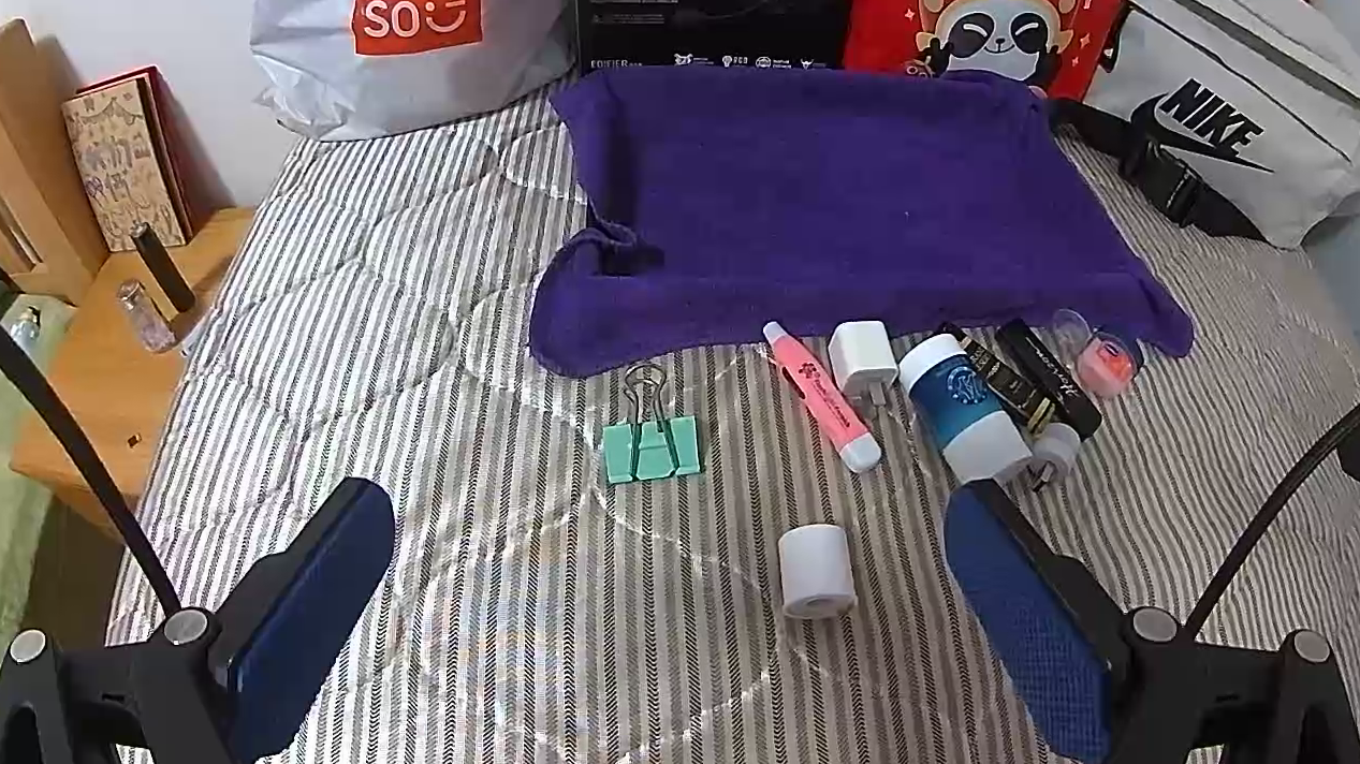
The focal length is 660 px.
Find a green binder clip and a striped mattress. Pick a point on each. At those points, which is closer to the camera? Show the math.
Green binder clip: pixel (648, 449), depth: about 29.1 cm
Striped mattress: pixel (576, 724), depth: about 21.0 cm
Depths: 21.0 < 29.1
Closer: striped mattress
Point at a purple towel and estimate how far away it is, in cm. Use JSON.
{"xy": [809, 202], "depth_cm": 40.2}
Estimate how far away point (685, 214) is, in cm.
39.1
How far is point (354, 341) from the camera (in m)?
0.329
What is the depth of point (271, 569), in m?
0.074
